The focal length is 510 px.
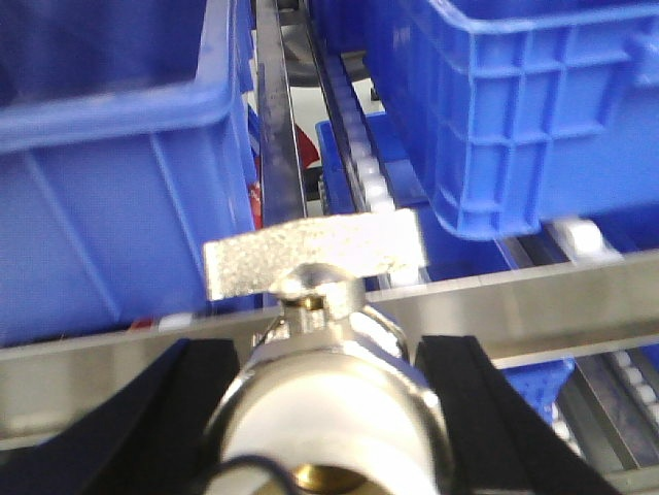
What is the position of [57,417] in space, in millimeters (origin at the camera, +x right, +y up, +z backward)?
(-187, -138, -368)

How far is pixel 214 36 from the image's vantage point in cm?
30.1

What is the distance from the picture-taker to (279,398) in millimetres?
91

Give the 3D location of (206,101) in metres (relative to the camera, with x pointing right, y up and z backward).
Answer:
(-0.056, 0.062, -0.257)

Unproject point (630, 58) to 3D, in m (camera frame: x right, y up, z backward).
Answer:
(0.188, 0.100, -0.307)

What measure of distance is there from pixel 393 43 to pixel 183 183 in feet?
0.915

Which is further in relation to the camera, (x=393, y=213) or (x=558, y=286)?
(x=558, y=286)

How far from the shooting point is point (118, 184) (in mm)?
291

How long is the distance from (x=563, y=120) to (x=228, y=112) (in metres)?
0.222

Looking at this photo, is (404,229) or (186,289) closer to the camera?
(404,229)

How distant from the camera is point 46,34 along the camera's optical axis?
0.628m

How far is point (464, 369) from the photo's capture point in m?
0.098

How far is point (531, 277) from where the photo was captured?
38.1 cm

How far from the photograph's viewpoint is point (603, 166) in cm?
37.5

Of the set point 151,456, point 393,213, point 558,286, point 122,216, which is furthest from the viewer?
point 558,286

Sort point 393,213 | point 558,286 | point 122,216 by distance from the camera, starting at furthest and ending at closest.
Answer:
1. point 558,286
2. point 122,216
3. point 393,213

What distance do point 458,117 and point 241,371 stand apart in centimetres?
28.9

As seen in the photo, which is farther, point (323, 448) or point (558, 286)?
point (558, 286)

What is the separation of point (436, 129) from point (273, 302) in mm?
182

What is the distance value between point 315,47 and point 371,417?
0.762m

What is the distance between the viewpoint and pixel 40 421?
1.208 feet

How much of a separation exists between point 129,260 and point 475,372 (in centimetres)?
27.8

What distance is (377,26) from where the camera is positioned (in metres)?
0.552
